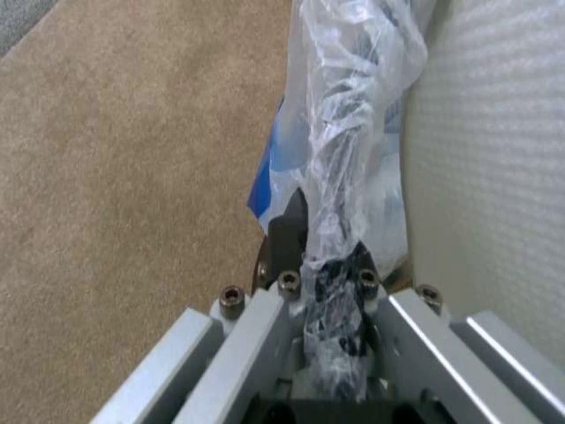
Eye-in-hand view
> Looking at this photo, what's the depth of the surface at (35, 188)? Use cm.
It's about 38.6cm away.
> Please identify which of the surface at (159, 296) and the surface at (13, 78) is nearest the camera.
I'd say the surface at (159, 296).
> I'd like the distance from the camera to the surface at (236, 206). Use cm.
The surface at (236, 206) sits about 42.7cm away.
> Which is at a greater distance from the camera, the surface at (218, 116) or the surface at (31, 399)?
The surface at (218, 116).
